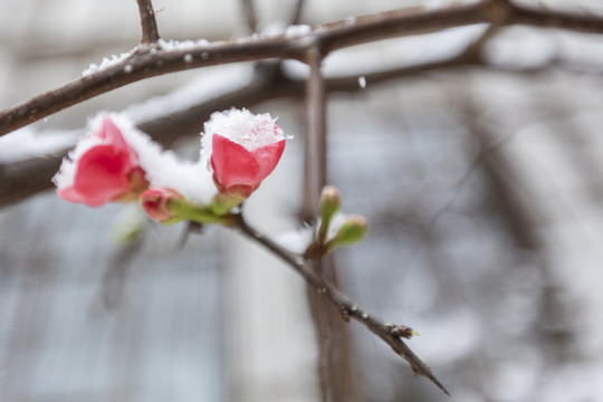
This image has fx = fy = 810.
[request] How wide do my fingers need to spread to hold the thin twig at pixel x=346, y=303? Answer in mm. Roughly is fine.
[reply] 3mm.
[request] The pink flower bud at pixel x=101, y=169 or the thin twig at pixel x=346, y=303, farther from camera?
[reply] The pink flower bud.
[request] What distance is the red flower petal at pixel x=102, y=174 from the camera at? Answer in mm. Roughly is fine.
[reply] 167mm.
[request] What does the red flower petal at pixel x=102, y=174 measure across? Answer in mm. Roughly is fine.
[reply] 13mm.
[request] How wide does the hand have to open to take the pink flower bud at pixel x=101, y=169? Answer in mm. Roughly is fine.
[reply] 17mm.
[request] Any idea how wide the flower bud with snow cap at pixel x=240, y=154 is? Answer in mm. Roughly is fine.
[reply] 14mm.
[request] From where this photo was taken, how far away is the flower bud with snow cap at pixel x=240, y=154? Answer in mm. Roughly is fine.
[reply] 149mm.
